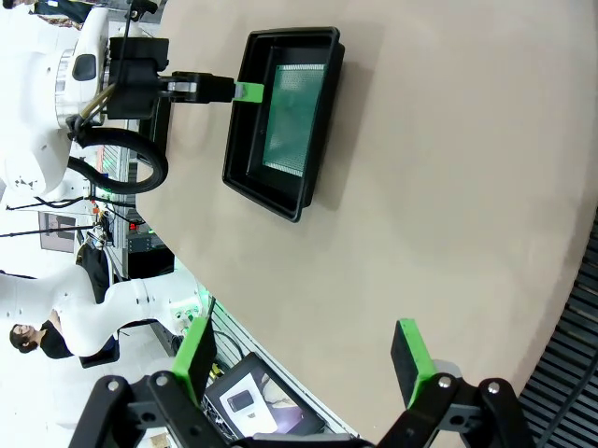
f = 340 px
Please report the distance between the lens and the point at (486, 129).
About 21.1 cm.
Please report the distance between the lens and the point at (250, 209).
About 43.9 cm.
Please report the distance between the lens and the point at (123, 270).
About 238.1 cm.
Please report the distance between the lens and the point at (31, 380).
About 173.1 cm.
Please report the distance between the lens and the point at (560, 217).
About 17.6 cm.
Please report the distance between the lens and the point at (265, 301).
About 43.1 cm.
